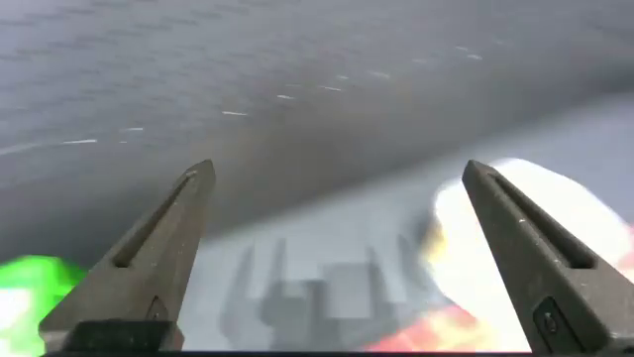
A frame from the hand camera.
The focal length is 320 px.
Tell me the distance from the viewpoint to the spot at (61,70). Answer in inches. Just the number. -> 13.2
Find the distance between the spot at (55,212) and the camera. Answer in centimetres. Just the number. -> 37.9
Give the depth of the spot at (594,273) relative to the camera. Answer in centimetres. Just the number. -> 8.0
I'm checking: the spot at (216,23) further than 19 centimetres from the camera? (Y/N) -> Y
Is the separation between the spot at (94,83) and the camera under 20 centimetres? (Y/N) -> N
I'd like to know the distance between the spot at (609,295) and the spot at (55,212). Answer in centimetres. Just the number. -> 48.1
